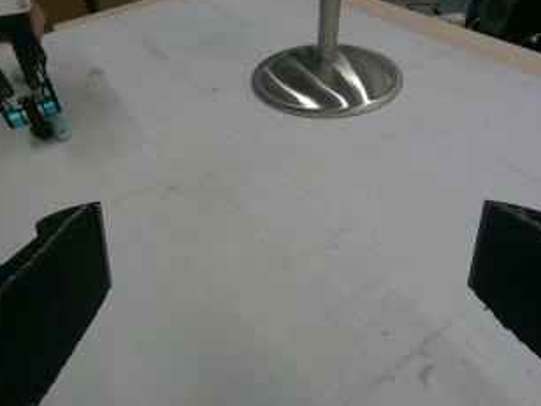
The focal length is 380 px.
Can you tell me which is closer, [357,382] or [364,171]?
[357,382]

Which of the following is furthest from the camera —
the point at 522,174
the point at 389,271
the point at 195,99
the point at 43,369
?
the point at 195,99

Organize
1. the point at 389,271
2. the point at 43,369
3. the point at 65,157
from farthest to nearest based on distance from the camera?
the point at 65,157
the point at 389,271
the point at 43,369

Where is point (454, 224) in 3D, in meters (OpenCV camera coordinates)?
(0.115, 0.013, 0.246)

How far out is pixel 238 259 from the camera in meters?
0.234

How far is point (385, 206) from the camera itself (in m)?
0.259

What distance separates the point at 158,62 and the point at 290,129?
20.7 centimetres

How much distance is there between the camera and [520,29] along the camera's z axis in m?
1.354

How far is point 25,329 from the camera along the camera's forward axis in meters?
0.059

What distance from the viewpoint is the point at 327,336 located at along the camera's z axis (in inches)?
7.79

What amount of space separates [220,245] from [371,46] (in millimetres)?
309

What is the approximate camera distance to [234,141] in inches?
12.56

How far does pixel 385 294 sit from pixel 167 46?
397 millimetres

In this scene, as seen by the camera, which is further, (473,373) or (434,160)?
(434,160)

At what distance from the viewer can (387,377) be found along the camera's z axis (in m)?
0.183

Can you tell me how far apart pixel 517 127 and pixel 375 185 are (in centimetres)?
13.7

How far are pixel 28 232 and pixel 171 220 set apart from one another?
102 mm

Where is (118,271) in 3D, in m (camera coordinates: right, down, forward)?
(-0.094, 0.042, 0.231)

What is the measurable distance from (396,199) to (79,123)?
0.289 m

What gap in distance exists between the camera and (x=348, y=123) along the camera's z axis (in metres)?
0.328

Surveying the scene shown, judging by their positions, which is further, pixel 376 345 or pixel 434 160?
pixel 434 160

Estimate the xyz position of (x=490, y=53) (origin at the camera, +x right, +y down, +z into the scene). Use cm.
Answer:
(22.7, -15.4, 40.5)

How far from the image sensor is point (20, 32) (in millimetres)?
296
